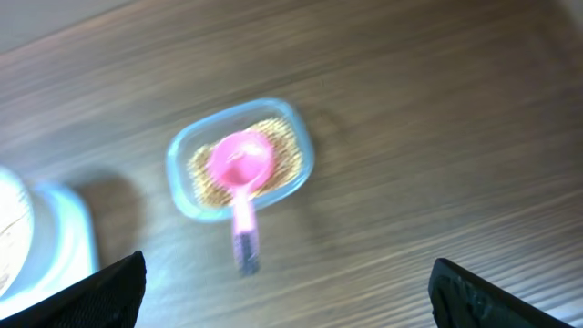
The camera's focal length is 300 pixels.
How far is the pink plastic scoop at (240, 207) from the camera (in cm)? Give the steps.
True size ≈ 17.6 cm
Endpoints: (240, 132), (240, 270)
Size in pixels = 270 − 132 = 138 px
Distance from the camera = focal length × true size ÷ size in pixels = 300 × 17.6 ÷ 138 = 38.3 cm
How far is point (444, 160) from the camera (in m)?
0.377
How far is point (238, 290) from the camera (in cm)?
37.4
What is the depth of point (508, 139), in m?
0.373
